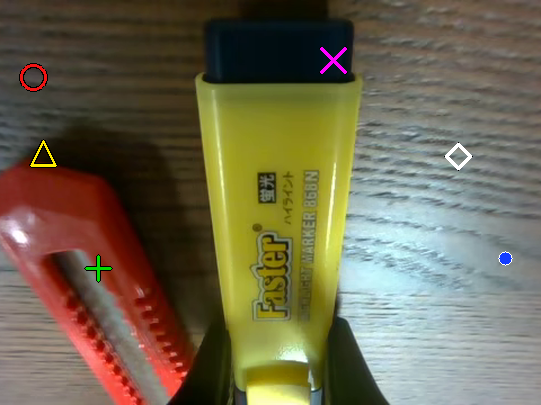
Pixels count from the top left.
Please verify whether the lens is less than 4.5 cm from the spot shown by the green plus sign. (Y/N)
N
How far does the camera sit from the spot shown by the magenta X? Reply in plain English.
The depth is 5.4 cm.
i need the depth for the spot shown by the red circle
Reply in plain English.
I'd estimate 6.5 cm.
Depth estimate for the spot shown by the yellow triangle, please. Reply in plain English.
7.3 cm or so.
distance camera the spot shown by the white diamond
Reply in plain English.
Around 7.4 cm.
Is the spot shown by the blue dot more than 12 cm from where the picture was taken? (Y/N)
N
